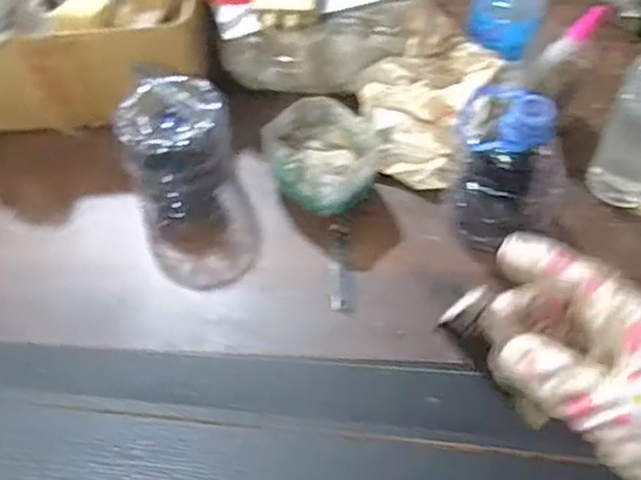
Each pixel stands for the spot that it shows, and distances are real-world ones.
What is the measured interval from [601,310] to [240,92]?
1.831 ft

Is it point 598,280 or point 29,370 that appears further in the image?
point 29,370

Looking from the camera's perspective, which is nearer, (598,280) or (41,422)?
(598,280)

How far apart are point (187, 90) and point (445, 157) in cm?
24.6

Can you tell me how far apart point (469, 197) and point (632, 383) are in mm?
352

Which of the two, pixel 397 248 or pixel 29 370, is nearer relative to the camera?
pixel 29 370

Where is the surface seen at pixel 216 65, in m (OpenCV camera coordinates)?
(-0.109, -0.182, 0.777)

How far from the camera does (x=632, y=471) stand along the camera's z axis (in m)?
0.30

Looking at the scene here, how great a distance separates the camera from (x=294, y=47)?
723 mm

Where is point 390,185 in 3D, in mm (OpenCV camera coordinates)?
(69, -53, 717)

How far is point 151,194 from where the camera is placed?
70.4 centimetres

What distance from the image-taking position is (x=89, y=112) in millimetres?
752

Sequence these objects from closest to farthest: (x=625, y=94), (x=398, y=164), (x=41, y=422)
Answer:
(x=41, y=422)
(x=625, y=94)
(x=398, y=164)

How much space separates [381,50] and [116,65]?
0.26m

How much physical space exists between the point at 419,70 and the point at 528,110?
0.562 feet

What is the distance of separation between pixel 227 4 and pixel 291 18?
7.8 cm

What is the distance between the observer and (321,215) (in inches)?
27.22

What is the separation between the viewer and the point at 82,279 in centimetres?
65.6

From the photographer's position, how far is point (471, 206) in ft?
2.12

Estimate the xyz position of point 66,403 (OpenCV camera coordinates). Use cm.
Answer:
(-18.4, 11.9, 51.3)

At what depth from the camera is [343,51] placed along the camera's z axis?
0.74 m

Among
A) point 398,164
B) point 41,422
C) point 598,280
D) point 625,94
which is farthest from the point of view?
point 398,164

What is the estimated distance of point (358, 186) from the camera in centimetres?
65.8
